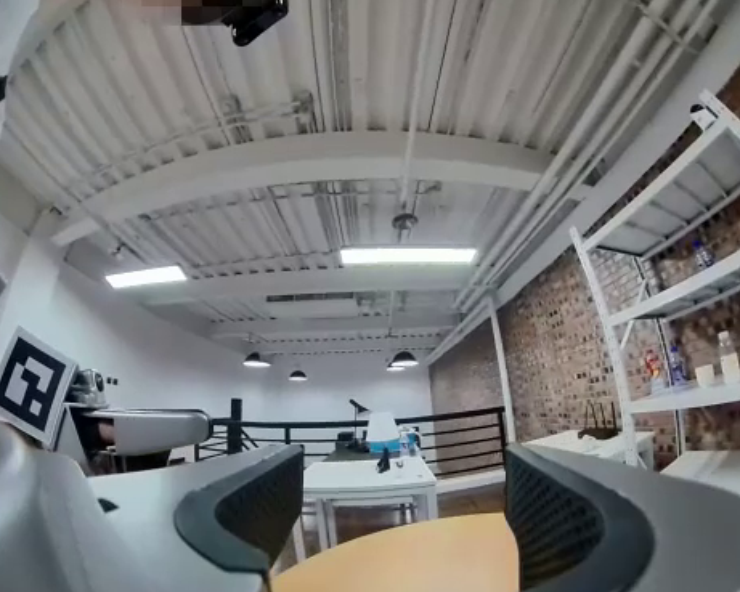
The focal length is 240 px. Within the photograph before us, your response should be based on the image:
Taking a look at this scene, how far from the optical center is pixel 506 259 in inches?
93.95

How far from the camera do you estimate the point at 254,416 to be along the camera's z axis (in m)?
5.120

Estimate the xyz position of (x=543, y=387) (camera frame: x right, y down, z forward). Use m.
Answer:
(1.889, 0.994, 2.127)

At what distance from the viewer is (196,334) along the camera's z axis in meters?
4.407

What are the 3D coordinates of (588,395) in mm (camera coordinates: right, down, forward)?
(1877, 846, 1484)

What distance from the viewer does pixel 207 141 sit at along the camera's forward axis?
1.635 metres

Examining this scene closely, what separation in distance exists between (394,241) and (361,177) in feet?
4.321

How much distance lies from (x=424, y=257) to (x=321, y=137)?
1.274m

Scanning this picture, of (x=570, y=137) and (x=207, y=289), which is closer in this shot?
(x=570, y=137)

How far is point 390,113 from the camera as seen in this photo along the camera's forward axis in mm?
1541

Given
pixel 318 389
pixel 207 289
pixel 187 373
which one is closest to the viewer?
pixel 207 289

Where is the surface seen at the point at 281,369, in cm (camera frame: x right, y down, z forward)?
(-213.3, 172.0, 553.2)

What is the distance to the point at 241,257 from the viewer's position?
306.8cm

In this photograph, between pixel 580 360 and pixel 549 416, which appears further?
pixel 549 416

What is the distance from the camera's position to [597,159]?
116.9 centimetres

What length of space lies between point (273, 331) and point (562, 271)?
15.805 feet

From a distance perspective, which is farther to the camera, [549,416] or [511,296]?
[511,296]

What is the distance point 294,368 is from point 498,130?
571.9cm

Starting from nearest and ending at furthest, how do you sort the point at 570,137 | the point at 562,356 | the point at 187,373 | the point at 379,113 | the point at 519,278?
the point at 570,137, the point at 379,113, the point at 562,356, the point at 519,278, the point at 187,373

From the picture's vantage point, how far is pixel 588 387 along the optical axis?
4.911 ft

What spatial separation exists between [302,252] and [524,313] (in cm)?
287.5

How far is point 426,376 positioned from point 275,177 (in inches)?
193.74

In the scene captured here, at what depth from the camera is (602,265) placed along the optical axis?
1.419 metres
